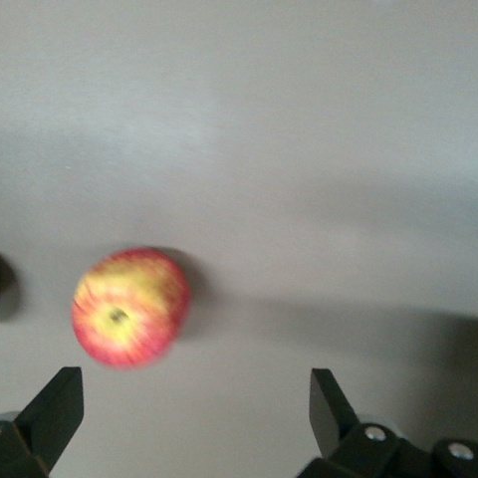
(1) Is the apple on the gripper's line, within 2.3 cm?
Solution: nope
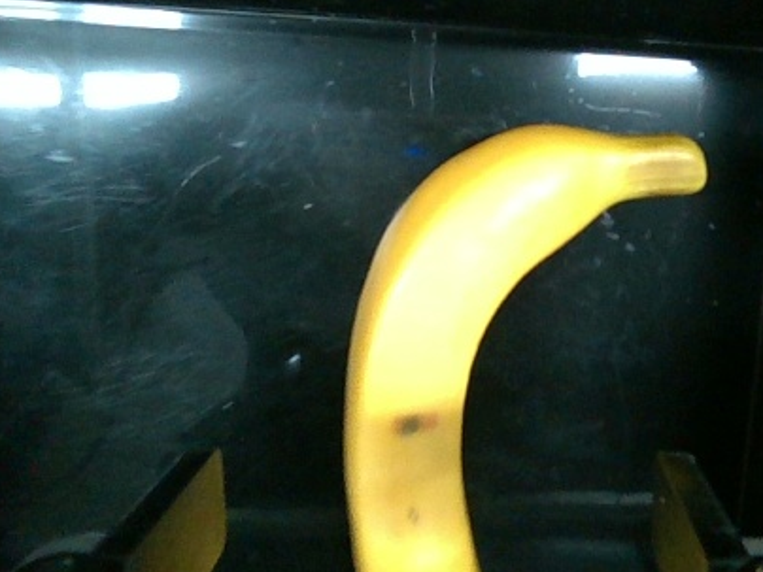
(2) Is the banana seen at (422, 380) on the gripper's line, within 3 cm?
Solution: yep
